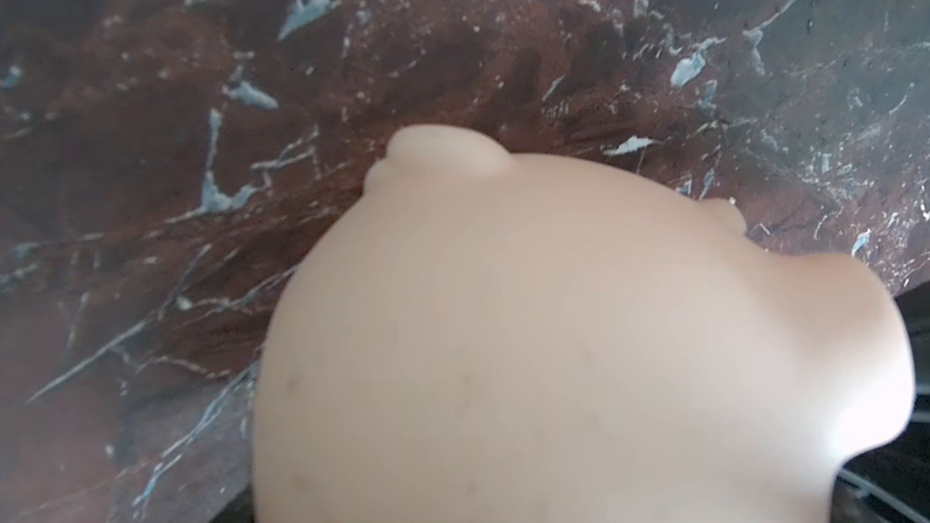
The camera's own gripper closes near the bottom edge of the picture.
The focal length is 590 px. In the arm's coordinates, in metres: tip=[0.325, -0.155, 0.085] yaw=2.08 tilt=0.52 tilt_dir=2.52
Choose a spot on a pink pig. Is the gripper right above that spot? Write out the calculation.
Pink pig: pixel (543, 425)
Spot straight below the gripper: (536, 507)
Offset right in the picture ≈ -0.008 m
Offset up in the picture ≈ 0.027 m
Picture right, in the arm's axes = (cos(yaw), sin(yaw)) = (cos(2.08), sin(2.08)) = (-0.487, 0.873)
Picture up, in the arm's axes = (-sin(yaw), cos(yaw)) = (-0.873, -0.487)
Move = offset right × picture right + offset up × picture up = -0.008 × (-0.487, 0.873) + 0.027 × (-0.873, -0.487) = (-0.020, -0.020) m
Goal = tip + move = (0.325, -0.155) + (-0.020, -0.020) = (0.305, -0.175) m
Distance to move = √((-0.020)² + (-0.020)²) = 0.028 m
Lined up (within 0.02 m)? 0.028 ≥ 0.02, so no
